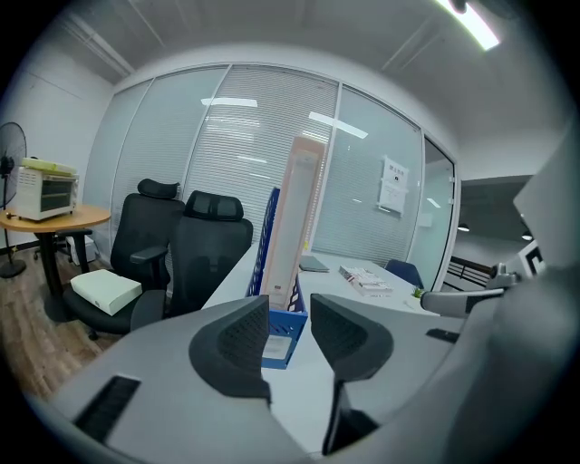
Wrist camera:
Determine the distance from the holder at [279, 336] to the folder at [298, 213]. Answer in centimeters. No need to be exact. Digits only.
15
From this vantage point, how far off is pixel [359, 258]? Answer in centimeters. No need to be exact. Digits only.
110
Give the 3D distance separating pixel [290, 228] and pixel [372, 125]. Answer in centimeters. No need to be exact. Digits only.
149
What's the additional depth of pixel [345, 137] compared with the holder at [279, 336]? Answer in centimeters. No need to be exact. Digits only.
82
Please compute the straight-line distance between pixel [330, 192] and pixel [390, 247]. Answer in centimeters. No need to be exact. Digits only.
81
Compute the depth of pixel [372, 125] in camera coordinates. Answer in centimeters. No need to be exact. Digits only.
97
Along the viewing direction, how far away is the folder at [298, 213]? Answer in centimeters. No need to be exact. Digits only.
14
